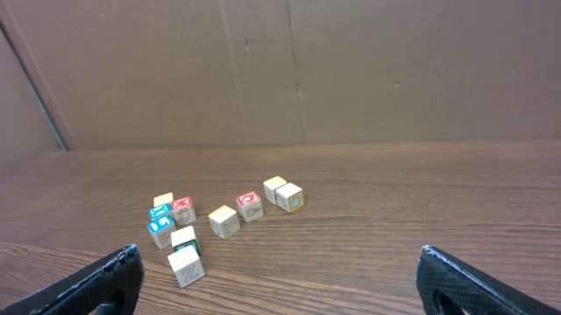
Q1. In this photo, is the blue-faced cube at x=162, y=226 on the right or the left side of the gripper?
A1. left

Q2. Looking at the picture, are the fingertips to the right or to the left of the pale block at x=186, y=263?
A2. right

